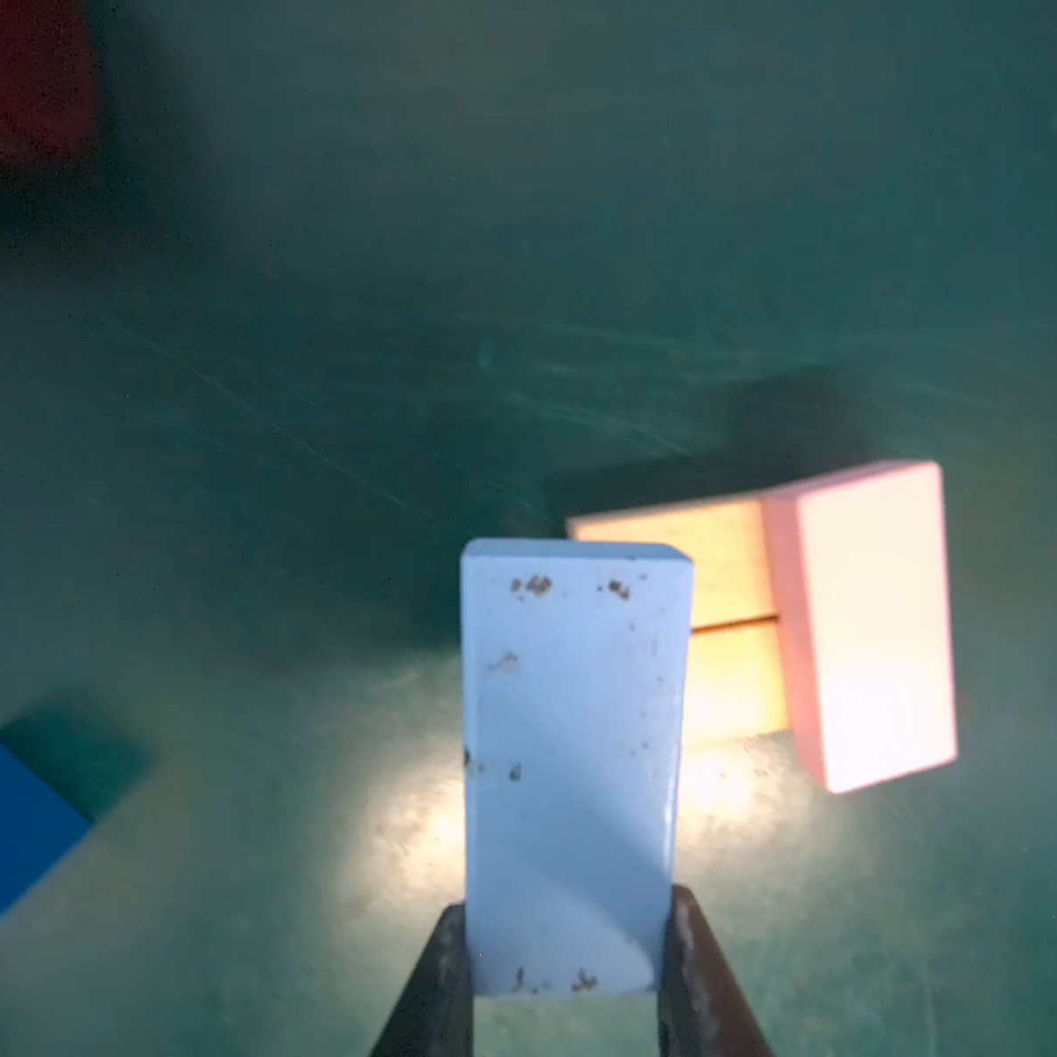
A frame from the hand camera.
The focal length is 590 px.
<question>Give me the width of the light-blue block at pixel [577, 614], please.</question>
<answer>2.8 centimeters</answer>
<question>Estimate the distance that separates the pink block at pixel [859, 522] and the light-blue block at pixel [577, 614].</question>
<answer>7.0 centimeters</answer>
<question>Which is closer: the pink block at pixel [859, 522], the light-blue block at pixel [577, 614]?</question>
<answer>The light-blue block</answer>
<question>What's the biggest dimension of the light-blue block at pixel [577, 614]?</question>
<answer>5.9 centimeters</answer>
